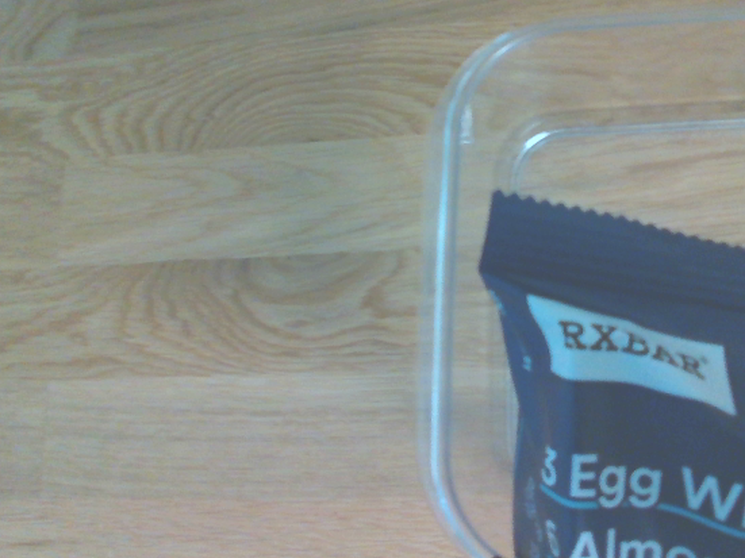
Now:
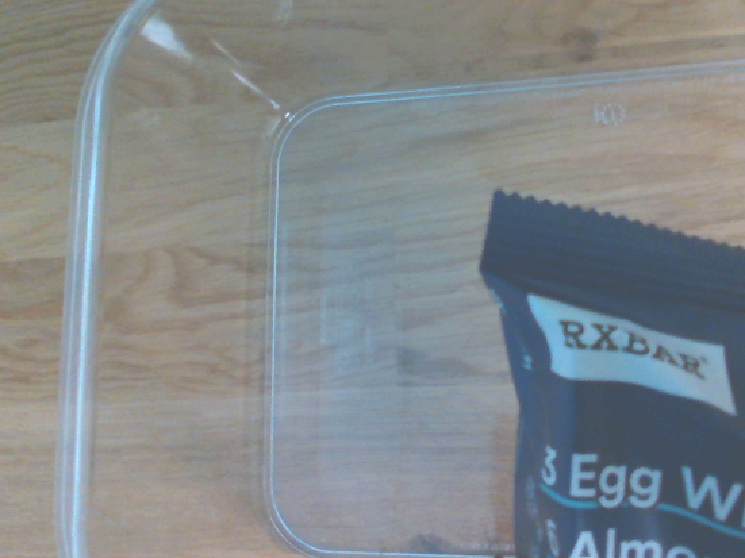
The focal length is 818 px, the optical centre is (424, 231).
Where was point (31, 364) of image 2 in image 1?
[301, 340]
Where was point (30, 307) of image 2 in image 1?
[299, 293]
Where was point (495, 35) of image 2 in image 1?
[703, 83]
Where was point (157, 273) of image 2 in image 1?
[411, 267]
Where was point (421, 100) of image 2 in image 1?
[639, 133]
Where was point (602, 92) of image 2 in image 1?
out of view
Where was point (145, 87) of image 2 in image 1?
[398, 114]
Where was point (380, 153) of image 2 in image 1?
[605, 175]
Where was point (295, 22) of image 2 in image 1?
[529, 66]
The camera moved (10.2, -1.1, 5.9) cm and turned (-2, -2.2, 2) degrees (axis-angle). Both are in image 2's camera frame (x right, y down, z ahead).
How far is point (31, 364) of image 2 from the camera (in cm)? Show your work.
In image 1: (301, 340)
Lens distortion: small
Corrected for the turn = (301, 340) rotated by (2, 2.2, -2) degrees = (337, 314)
Disparity in x = 337 - 31 = 306 px
Pixels from centre = 337 - 424 = -87 px
Depth = (focal length * move right - pixels from centre * move ahead) / disparity = (818 * 10.2 - (-87) * 5.9) / 306 = (8343.6 - (-513.3)) / 306 = 8856.9 / 306 = 28.9 cm
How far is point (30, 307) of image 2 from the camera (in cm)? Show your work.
In image 1: (299, 293)
Lens distortion: small
Corrected for the turn = (299, 293) rotated by (2, 2.2, -2) degrees = (333, 268)
Disparity in x = 333 - 30 = 303 px
Pixels from centre = 333 - 424 = -91 px
Depth = (focal length * move right - pixels from centre * move ahead) / disparity = (818 * 10.2 - (-91) * 5.9) / 303 = (8343.6 - (-536.9)) / 303 = 8880.5 / 303 = 29.3 cm
